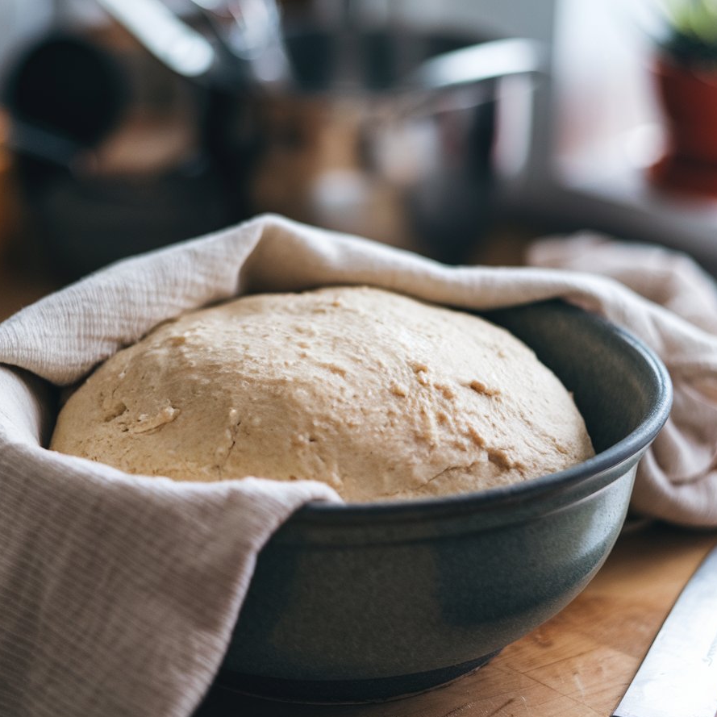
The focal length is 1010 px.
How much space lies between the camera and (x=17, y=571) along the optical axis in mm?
411

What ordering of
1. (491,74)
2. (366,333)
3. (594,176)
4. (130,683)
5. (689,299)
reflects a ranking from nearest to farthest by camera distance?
(130,683) < (366,333) < (689,299) < (491,74) < (594,176)

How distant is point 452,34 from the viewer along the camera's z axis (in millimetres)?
1307

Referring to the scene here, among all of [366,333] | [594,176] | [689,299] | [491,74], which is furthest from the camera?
[594,176]

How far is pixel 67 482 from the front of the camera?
405mm

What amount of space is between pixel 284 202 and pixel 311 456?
26.2 inches

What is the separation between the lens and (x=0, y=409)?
18.6 inches

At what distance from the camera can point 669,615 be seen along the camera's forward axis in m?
0.57

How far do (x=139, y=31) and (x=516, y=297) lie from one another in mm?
729

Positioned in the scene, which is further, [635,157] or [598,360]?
[635,157]

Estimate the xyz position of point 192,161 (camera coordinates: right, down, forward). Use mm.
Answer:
(-219, -259, 1328)

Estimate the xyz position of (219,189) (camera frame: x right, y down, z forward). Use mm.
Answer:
(-162, -197, 1177)

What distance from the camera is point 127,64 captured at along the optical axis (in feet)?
5.13

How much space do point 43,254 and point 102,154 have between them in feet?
0.54

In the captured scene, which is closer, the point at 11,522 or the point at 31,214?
the point at 11,522

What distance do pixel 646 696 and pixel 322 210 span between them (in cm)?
69

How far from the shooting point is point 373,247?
2.13 feet

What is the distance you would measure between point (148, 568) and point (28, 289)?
3.02 ft

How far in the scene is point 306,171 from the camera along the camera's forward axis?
1.07 metres

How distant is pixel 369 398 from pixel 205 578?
14 cm

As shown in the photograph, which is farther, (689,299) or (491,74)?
(491,74)

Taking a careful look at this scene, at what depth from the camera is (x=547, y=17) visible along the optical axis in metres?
1.49

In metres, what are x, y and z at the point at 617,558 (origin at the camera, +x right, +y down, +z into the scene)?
(0.16, 0.13, 0.64)
